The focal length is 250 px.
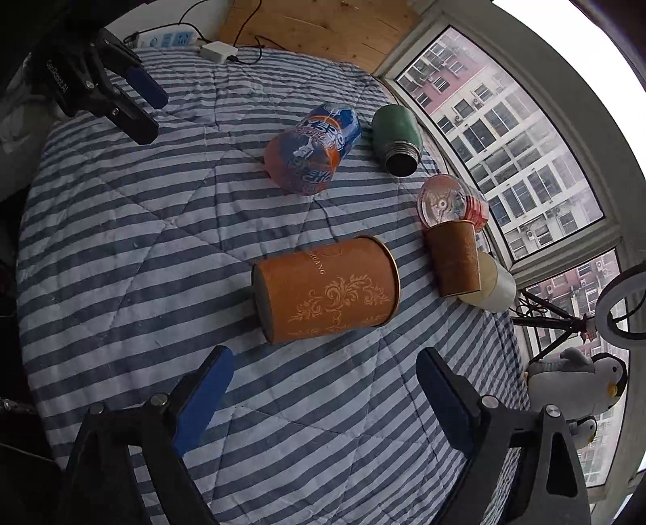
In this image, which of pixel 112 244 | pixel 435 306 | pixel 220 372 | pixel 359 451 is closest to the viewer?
pixel 220 372

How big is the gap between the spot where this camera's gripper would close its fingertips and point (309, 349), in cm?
6.5

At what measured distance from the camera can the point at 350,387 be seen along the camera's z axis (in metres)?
0.195

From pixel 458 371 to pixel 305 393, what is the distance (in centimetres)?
20.8

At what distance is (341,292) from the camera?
0.149 m

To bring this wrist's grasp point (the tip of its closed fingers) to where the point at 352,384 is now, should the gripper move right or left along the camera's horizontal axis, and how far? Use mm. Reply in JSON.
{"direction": "right", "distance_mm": 23}

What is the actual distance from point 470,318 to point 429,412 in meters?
0.163

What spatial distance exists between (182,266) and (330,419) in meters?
0.164

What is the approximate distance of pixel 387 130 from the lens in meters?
0.304

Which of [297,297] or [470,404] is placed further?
[297,297]

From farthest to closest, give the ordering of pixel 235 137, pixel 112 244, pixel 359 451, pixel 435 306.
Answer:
pixel 435 306
pixel 235 137
pixel 359 451
pixel 112 244

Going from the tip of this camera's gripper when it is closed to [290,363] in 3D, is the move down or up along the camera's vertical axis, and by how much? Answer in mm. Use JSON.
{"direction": "down", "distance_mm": 25}

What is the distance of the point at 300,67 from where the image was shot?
35.2cm

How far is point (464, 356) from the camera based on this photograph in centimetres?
28.3

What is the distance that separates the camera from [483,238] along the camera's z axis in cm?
46.5

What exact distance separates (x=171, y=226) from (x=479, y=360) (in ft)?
1.330

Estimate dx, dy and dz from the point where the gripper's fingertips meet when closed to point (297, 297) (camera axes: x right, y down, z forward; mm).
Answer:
(-16, -27, 12)

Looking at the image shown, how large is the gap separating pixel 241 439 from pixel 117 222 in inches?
7.43

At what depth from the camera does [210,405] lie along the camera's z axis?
0.083 metres

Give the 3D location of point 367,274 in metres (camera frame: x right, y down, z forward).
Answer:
(0.028, -0.003, 0.155)

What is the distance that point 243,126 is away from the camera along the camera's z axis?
0.758 feet

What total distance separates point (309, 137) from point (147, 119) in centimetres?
12.7

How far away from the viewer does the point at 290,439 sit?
15.7cm

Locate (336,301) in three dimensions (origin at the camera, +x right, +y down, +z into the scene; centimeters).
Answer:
(0.8, 1.3, 14.9)

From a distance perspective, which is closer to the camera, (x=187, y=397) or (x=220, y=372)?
(x=187, y=397)

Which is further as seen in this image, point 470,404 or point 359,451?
point 359,451

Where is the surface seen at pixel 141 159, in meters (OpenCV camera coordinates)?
(-0.169, -0.112, 0.165)
